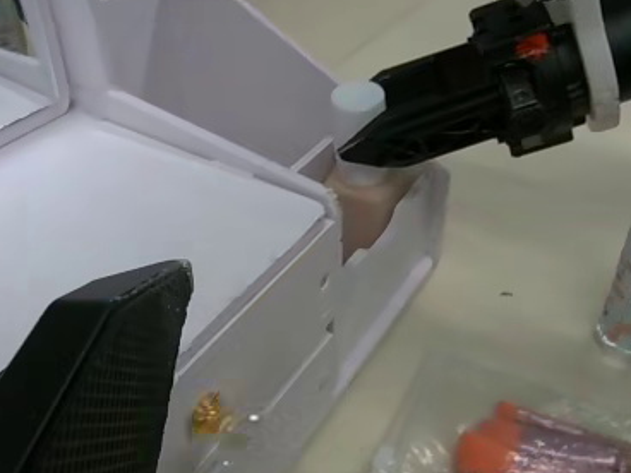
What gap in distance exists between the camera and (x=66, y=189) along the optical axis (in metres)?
0.243

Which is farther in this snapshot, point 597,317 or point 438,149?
point 597,317

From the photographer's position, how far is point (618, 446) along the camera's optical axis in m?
0.285

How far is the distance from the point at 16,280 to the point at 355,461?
0.518ft

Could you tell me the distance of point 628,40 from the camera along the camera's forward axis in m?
0.260

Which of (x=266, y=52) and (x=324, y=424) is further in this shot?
(x=266, y=52)

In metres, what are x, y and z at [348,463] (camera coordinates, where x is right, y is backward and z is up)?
(0.014, -0.289, -0.096)

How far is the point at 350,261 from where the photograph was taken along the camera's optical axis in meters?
0.288

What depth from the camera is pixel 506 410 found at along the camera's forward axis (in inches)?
11.89

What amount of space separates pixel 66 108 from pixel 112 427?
0.231 metres

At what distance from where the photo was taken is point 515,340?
0.337 m

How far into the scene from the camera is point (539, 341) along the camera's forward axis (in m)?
0.335

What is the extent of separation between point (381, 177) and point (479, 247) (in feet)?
0.345

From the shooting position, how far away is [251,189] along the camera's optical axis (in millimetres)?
241

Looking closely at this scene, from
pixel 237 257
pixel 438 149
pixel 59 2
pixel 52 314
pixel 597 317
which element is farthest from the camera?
pixel 597 317

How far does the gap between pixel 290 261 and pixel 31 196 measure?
0.096 m

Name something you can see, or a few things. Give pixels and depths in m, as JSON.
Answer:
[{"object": "beige foundation bottle", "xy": [367, 206], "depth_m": 0.321}]

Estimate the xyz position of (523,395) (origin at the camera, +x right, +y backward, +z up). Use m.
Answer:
(0.097, -0.310, -0.074)
